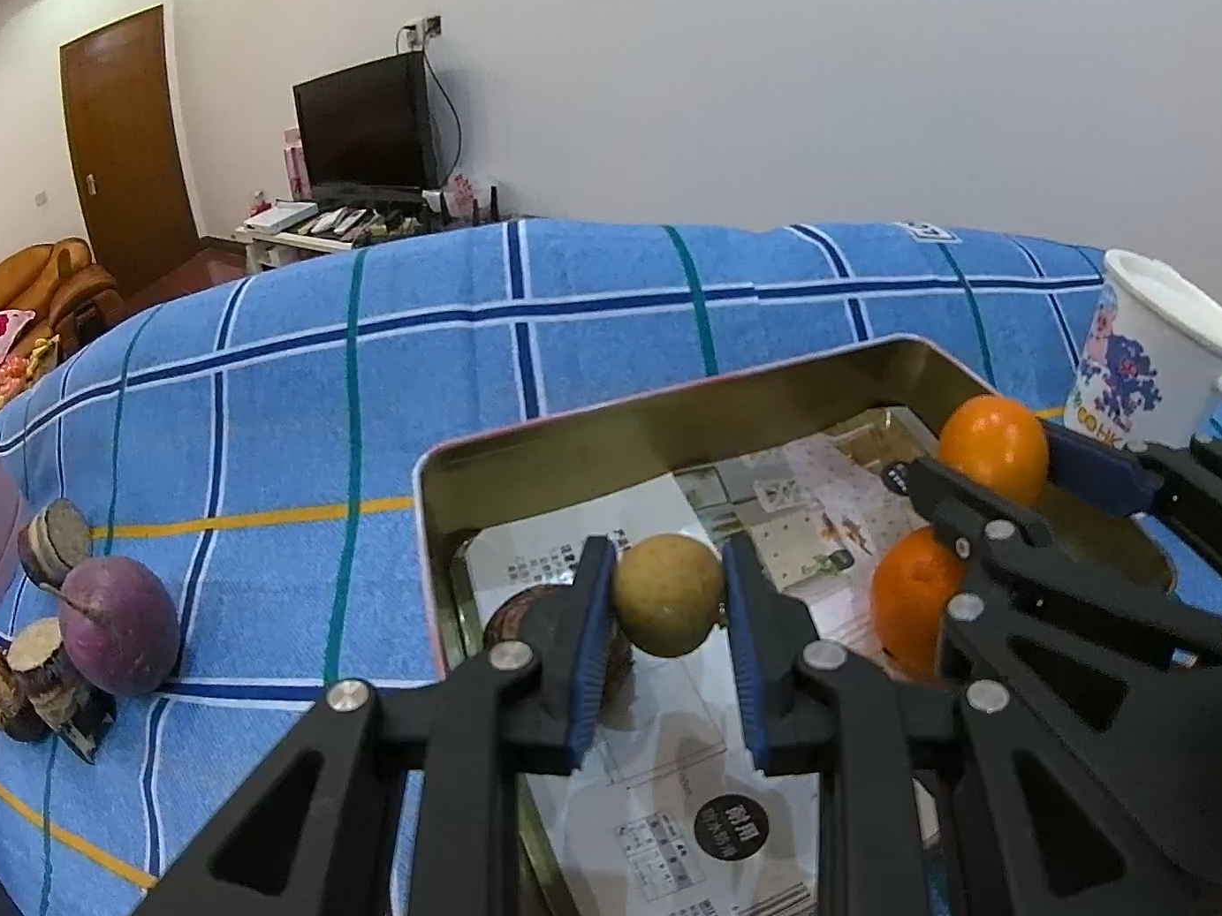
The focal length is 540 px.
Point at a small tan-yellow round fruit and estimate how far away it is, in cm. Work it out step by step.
Pixel: (665, 577)
Opposite edges: (613, 588), (720, 601)
Size in pixels = √((720 - 613)² + (601 - 588)²) = 108 px
True size ≈ 2.2 cm
Distance = focal length · true size / size in pixels = 540 · 2.2 / 108 = 11.0 cm
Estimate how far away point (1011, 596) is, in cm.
8.6
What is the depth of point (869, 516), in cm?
19.2
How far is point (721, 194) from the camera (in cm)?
119.1
